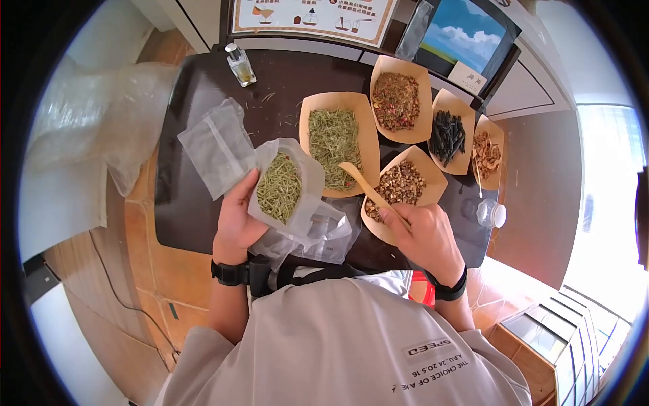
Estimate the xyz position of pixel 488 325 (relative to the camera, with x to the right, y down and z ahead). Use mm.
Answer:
(1668, 1145, 1551)

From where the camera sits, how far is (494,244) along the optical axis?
1.288m

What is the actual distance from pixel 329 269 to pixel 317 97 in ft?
0.961

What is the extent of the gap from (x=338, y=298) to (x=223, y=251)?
0.186 metres

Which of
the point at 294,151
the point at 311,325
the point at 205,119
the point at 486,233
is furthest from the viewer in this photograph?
the point at 486,233

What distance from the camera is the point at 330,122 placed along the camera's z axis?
319 millimetres

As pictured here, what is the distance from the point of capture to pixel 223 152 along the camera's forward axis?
11.84 inches

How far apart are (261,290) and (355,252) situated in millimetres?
184

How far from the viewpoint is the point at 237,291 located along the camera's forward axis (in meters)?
0.311

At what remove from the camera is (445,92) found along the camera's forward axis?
32.5 centimetres

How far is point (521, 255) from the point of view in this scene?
3.627ft

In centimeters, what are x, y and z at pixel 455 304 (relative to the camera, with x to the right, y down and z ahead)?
(18.1, 12.7, 25.1)

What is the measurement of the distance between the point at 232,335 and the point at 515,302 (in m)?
2.837

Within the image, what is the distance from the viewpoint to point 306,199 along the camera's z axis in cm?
25.9

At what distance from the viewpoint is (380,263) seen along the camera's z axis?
0.402 m

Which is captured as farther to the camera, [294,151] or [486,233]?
[486,233]

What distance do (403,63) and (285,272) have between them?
18.43 inches

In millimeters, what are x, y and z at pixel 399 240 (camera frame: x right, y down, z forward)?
(84, 28, 258)

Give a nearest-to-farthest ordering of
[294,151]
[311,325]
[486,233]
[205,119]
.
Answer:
[311,325], [294,151], [205,119], [486,233]

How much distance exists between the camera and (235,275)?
294 millimetres

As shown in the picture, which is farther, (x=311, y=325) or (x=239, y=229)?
(x=239, y=229)

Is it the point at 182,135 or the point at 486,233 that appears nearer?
the point at 182,135

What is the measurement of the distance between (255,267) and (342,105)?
0.302 metres
